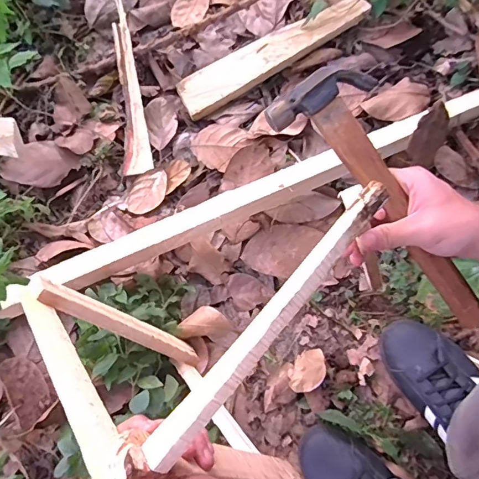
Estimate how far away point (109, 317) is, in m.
0.528
